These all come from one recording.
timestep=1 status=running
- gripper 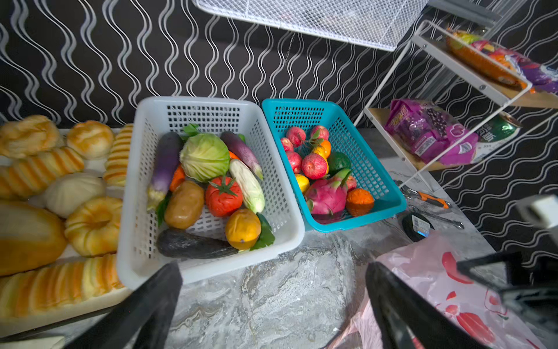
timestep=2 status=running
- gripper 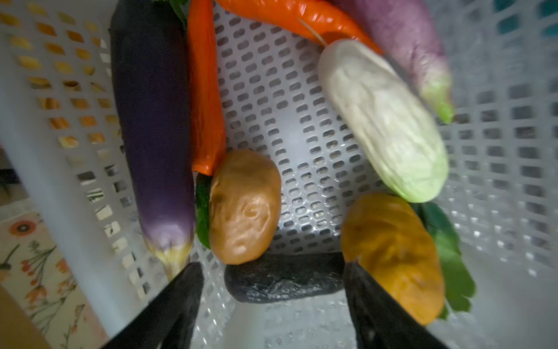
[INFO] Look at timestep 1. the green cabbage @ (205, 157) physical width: 9.6 centimetres
